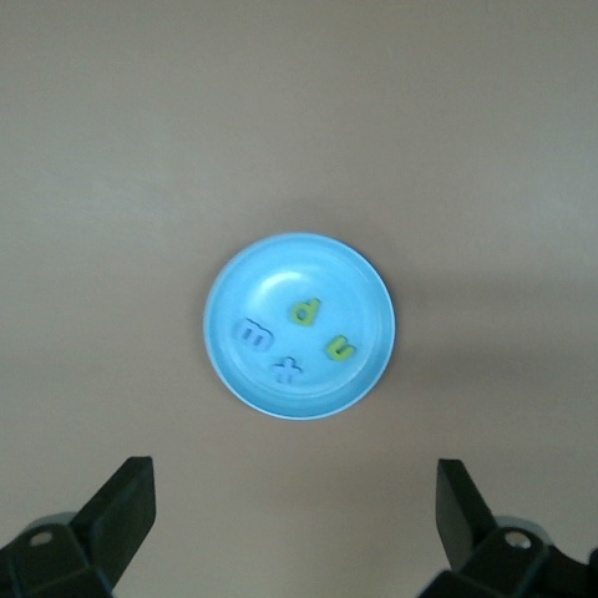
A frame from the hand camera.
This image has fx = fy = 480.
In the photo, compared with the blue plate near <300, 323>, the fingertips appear lower.
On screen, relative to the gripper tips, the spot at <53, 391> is higher.
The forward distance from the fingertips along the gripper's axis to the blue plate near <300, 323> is 365 mm.
